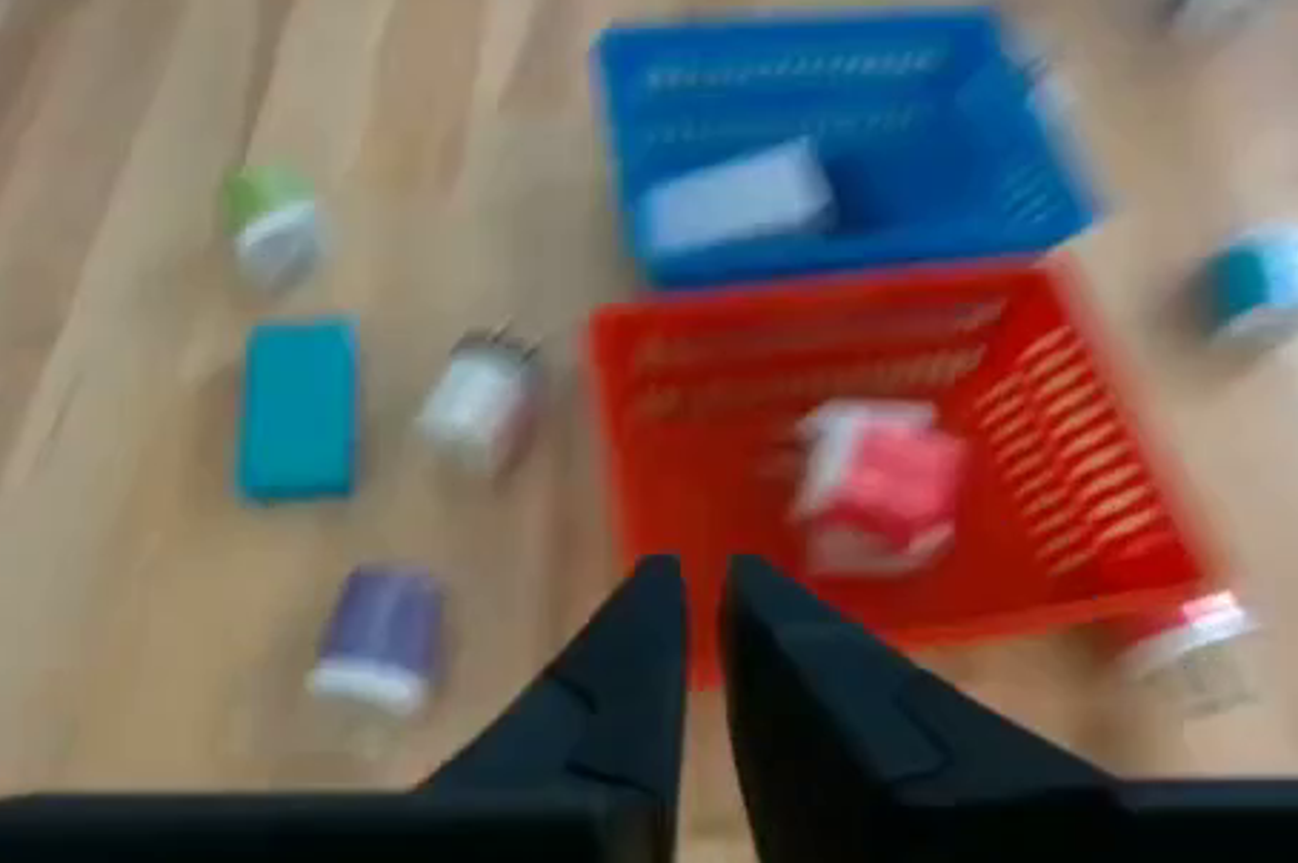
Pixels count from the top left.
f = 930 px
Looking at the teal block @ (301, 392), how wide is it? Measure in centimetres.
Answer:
Around 3.6 centimetres, I'd say.
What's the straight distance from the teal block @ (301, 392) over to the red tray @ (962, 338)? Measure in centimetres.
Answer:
I'd say 21.9 centimetres.
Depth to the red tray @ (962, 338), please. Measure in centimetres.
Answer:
Somewhere near 30.9 centimetres.
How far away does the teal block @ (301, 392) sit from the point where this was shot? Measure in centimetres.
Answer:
It's 30.5 centimetres away.
